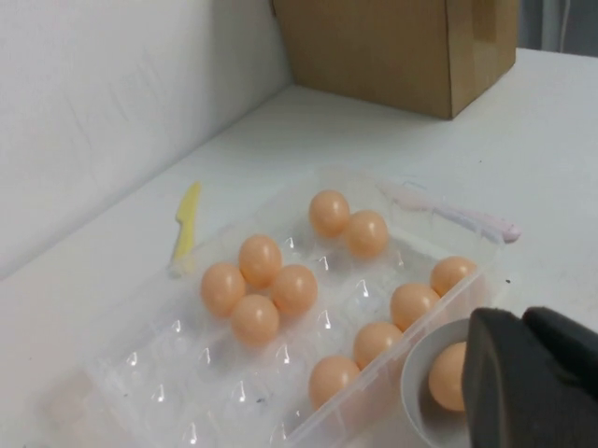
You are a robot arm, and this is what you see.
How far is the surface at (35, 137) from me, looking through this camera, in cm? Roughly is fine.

67cm

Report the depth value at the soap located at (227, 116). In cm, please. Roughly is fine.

not in view

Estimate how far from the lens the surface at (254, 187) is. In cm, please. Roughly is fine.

70cm

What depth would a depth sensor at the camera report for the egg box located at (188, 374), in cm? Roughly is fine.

49cm

